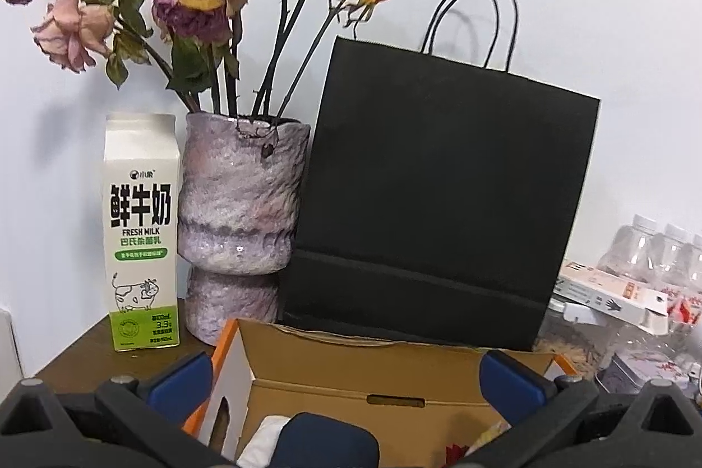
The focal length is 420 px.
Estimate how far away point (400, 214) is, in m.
0.37
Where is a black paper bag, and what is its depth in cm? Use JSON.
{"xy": [440, 191], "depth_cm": 36.3}
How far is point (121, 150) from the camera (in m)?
0.33
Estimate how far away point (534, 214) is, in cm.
35.1
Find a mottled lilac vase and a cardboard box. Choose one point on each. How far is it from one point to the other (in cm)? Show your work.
Mottled lilac vase: pixel (238, 212), depth ≈ 36.6 cm
Cardboard box: pixel (415, 397), depth ≈ 39.3 cm
Offset in the image plane ≈ 24.4 cm
Depth offset = 39.3 − 36.6 = 2.7 cm
Distance = √(offset in the image plane² + depth offset²) = √(24.4² + 2.7²) = 24.5 cm
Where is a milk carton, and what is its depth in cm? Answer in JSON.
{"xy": [141, 161], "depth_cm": 33.3}
